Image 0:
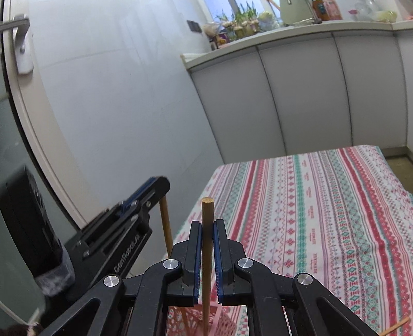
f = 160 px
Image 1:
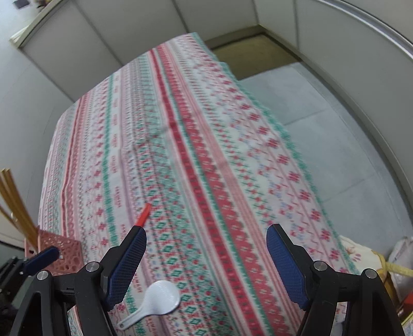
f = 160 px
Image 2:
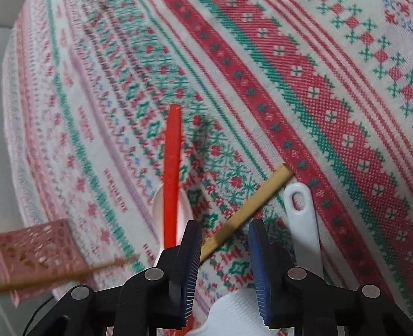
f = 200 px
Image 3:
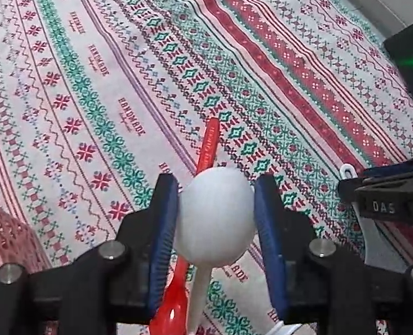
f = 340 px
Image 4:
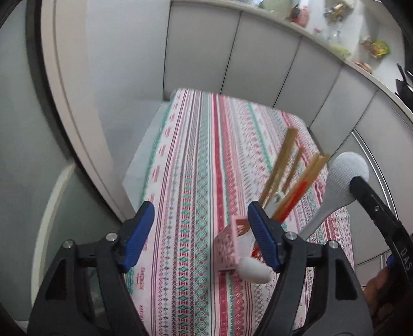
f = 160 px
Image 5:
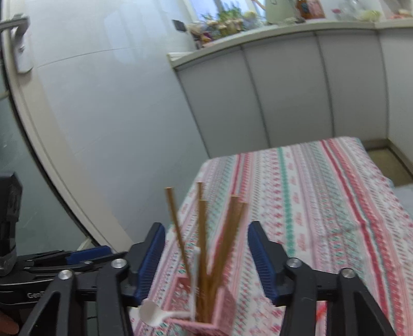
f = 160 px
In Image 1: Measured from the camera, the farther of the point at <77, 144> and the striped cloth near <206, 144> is the point at <77, 144>.
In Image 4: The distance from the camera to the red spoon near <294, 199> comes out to 18.9 centimeters.
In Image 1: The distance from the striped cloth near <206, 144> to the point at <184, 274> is 19.0 centimeters.
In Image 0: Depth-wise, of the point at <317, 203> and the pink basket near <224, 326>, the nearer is the pink basket near <224, 326>.
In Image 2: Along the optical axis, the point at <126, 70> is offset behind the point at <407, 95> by 8.8 centimeters.
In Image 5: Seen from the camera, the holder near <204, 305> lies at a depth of 19.8 centimeters.
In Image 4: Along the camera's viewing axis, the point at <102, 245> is 6.4 centimeters out.
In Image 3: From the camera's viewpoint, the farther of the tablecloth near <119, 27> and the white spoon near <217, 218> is the tablecloth.
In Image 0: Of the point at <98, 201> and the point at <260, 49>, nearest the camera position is the point at <98, 201>.
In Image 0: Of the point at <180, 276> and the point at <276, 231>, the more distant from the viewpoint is the point at <276, 231>.
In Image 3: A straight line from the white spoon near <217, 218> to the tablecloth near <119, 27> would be 27.4 centimeters long.
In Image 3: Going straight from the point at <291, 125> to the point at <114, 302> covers 25.2 centimeters.
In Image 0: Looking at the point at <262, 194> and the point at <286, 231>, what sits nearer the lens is the point at <286, 231>.
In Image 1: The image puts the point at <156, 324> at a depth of 19.2 centimeters.
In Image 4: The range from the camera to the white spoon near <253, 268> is 13.3 centimeters.
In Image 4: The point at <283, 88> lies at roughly 94.3 centimeters from the camera.
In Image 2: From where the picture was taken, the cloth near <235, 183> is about 13.6 centimeters away.
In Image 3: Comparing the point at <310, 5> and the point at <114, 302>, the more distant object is the point at <310, 5>.
